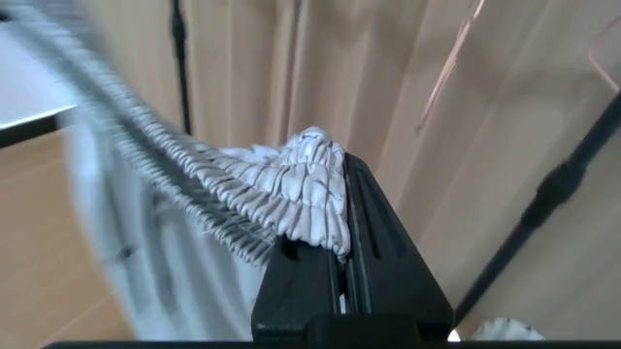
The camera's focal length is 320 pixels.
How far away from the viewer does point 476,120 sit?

656 mm

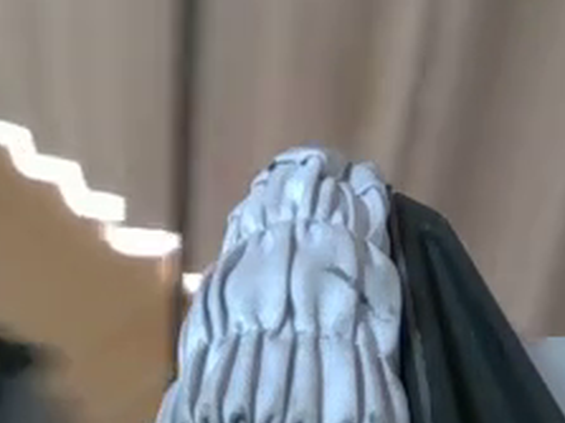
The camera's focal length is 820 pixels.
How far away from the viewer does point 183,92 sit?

1145 mm

